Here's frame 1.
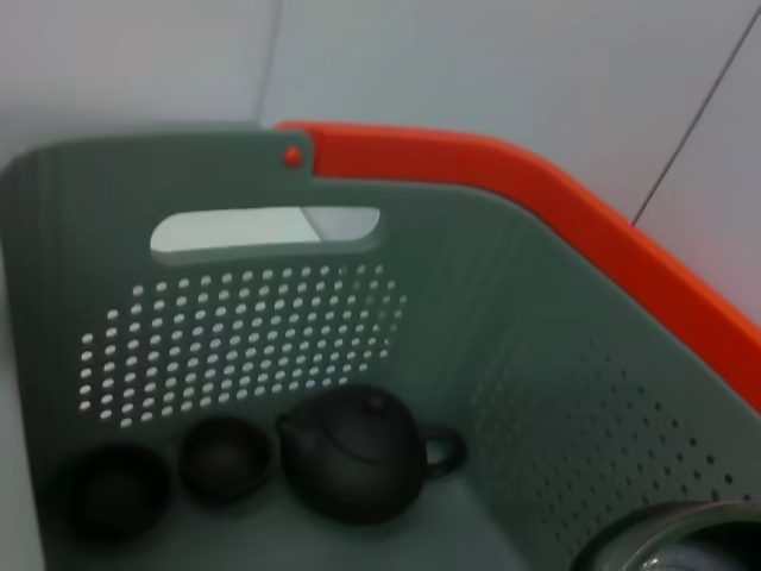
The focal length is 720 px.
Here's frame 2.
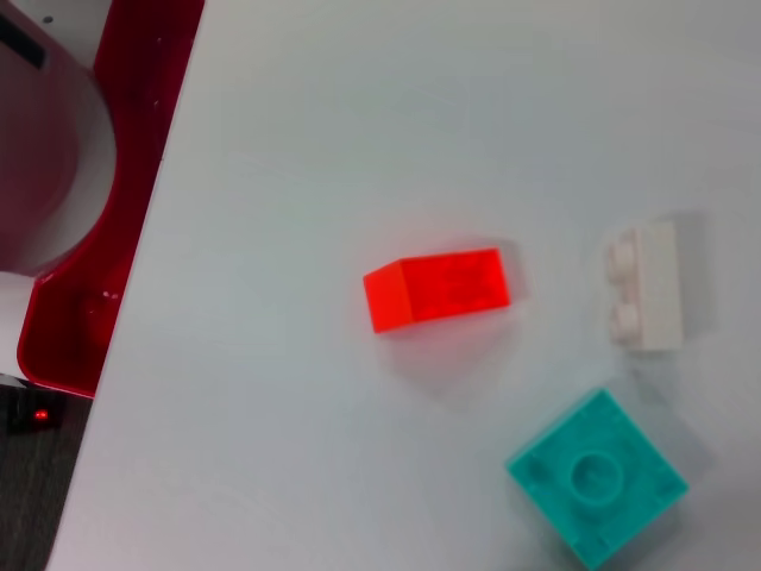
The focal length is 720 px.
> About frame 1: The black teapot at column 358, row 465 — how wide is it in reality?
About 7.2 centimeters, judging by the image.
